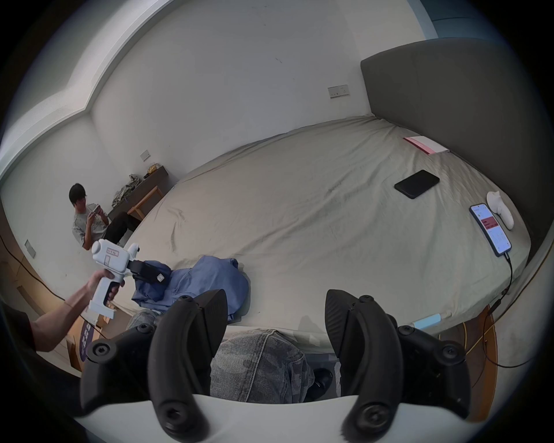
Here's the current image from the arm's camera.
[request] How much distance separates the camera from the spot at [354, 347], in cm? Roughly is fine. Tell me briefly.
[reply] From where the picture was taken, the spot at [354, 347] is about 6 centimetres away.
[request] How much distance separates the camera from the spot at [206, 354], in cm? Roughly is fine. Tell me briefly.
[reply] From where the picture was taken, the spot at [206, 354] is about 6 centimetres away.
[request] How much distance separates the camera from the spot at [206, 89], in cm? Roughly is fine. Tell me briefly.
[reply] From where the picture was taken, the spot at [206, 89] is about 106 centimetres away.
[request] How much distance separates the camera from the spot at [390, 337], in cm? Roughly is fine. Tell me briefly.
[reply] From where the picture was taken, the spot at [390, 337] is about 5 centimetres away.
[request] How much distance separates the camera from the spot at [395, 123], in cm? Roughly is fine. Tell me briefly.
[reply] From where the picture was taken, the spot at [395, 123] is about 77 centimetres away.
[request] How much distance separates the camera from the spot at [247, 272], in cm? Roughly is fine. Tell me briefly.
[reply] From where the picture was taken, the spot at [247, 272] is about 36 centimetres away.
